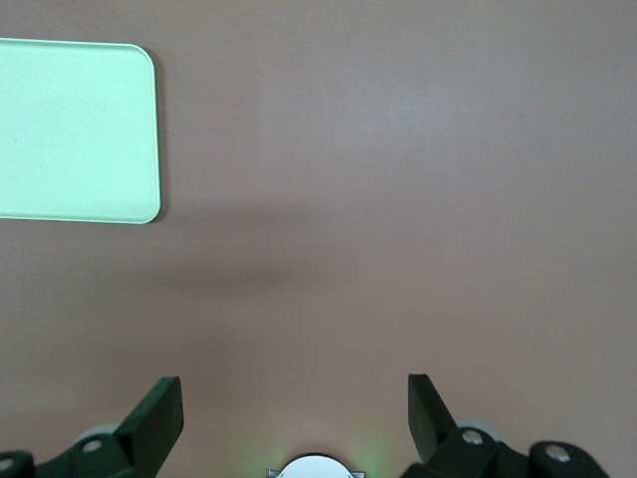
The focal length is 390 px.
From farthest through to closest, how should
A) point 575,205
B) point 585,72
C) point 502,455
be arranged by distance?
point 575,205 → point 585,72 → point 502,455

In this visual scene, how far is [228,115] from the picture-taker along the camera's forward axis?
58.2 cm

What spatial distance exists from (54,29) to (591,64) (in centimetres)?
78.6

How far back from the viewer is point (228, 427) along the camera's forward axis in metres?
0.697

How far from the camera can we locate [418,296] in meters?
0.635

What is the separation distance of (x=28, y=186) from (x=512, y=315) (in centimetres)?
81.4

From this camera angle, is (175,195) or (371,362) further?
(371,362)

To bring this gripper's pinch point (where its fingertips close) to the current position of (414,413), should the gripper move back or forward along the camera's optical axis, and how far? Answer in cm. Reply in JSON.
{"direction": "back", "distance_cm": 2.4}

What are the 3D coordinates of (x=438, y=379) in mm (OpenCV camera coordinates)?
(204, 242, 667)

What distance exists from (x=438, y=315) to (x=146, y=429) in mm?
583

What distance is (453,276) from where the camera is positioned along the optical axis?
0.627 m

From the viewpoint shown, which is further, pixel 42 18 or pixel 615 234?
pixel 615 234

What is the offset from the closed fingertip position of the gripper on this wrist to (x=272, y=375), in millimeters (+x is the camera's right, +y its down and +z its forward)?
(-75, 177, 509)

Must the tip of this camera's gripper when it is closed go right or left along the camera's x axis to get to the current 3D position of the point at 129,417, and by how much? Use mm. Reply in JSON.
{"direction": "left", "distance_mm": 48}

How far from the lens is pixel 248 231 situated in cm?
61.9

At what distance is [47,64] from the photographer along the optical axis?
56.9 centimetres

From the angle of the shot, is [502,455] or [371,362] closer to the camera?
[502,455]

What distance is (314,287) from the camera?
25.05 inches

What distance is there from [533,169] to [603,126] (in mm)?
116

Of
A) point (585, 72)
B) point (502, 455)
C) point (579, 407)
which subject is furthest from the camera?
point (579, 407)

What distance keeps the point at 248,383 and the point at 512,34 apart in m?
0.693

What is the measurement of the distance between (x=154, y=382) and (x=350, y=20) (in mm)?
675

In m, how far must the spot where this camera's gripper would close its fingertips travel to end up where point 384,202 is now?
0.470

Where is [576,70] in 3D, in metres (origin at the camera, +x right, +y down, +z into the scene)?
(0.373, -0.249, 0.556)

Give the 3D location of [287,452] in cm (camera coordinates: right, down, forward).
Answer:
(-6.2, 39.1, 70.5)

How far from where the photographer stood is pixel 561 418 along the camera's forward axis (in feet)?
2.225

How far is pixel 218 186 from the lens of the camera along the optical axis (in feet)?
1.985
